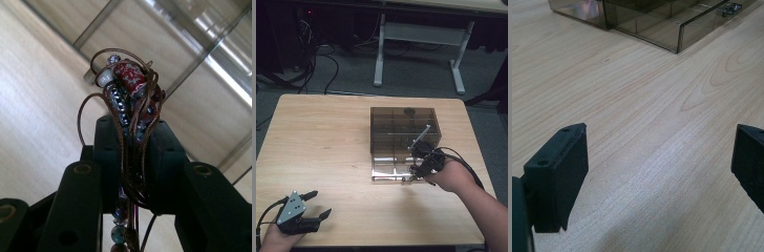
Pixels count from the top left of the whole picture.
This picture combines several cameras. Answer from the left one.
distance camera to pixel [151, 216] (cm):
19.0
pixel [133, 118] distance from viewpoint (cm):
8.8
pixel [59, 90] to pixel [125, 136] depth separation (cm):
8.4
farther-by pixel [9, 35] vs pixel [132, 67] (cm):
7.2
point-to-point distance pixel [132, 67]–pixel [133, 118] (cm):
2.1
